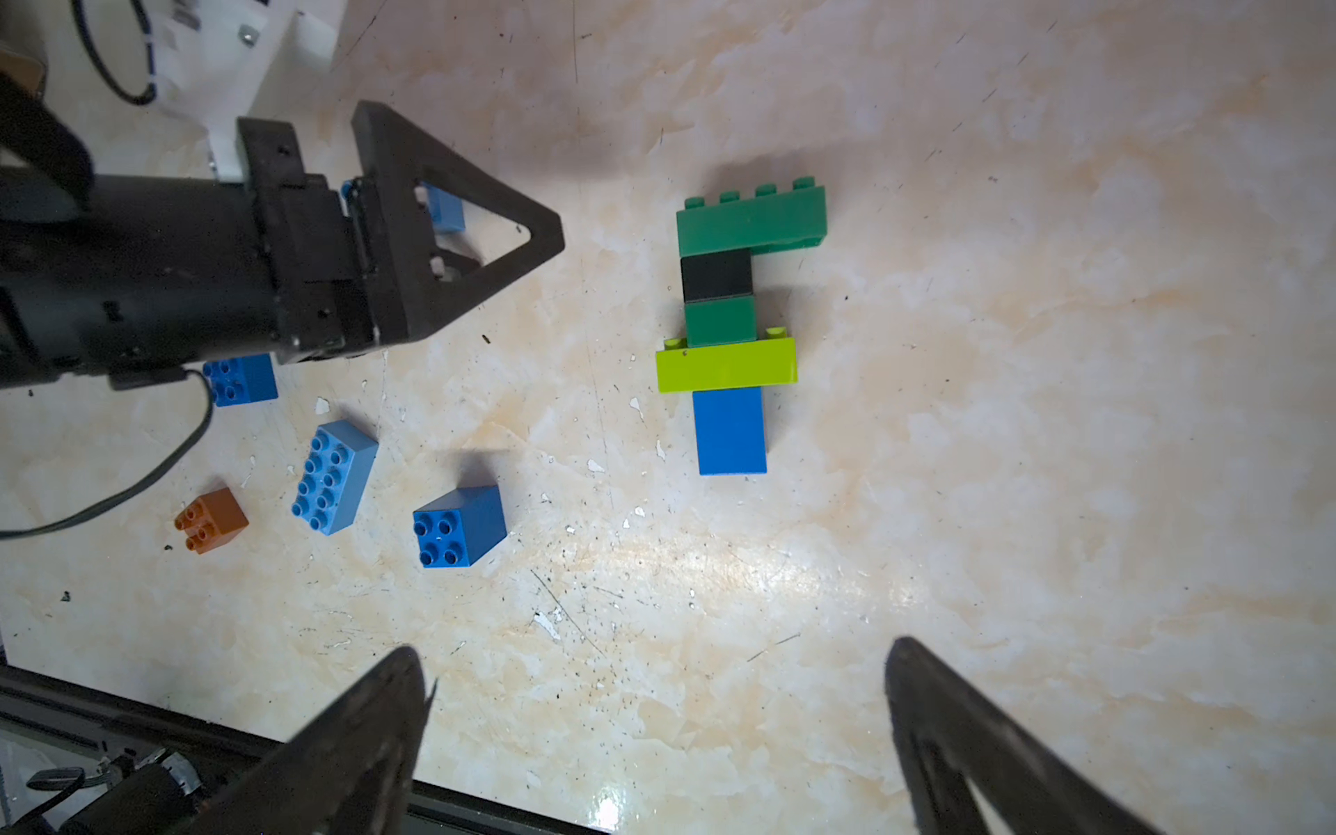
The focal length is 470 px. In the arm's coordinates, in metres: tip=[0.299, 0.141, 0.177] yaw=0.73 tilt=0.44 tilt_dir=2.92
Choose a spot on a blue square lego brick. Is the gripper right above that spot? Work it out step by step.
Blue square lego brick: pixel (456, 523)
Spot straight below the gripper: (735, 470)
Offset right in the picture ≈ -0.146 m
Offset up in the picture ≈ -0.030 m
Picture right, in the arm's axes = (cos(yaw), sin(yaw)) = (cos(0.73), sin(0.73)) = (0.745, 0.667)
Picture up, in the arm's axes = (-sin(yaw), cos(yaw)) = (-0.667, 0.745)
Move = offset right * picture right + offset up * picture up = -0.146 * (0.745, 0.667) + (-0.030) * (-0.667, 0.745) = (-0.089, -0.120) m
Goal = tip + move = (0.299, 0.141) + (-0.089, -0.120) = (0.210, 0.021) m
Length of the move = sqrt((-0.089)^2 + (-0.120)^2) = 0.149 m
Lined up (within 0.02 m)? 0.149 >= 0.02, so no
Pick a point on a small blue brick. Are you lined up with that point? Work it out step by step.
Small blue brick: pixel (239, 378)
Spot straight below the gripper: (735, 470)
Offset right in the picture ≈ -0.324 m
Offset up in the picture ≈ 0.039 m
Picture right, in the arm's axes = (cos(yaw), sin(yaw)) = (cos(0.73), sin(0.73)) = (0.745, 0.667)
Picture up, in the arm's axes = (-sin(yaw), cos(yaw)) = (-0.667, 0.745)
Move = offset right * picture right + offset up * picture up = -0.324 * (0.745, 0.667) + 0.039 * (-0.667, 0.745) = (-0.267, -0.187) m
Goal = tip + move = (0.299, 0.141) + (-0.267, -0.187) = (0.032, -0.046) m
Length of the move = sqrt((-0.267)^2 + (-0.187)^2) = 0.326 m
Lined up (within 0.02 m)? 0.326 >= 0.02, so no
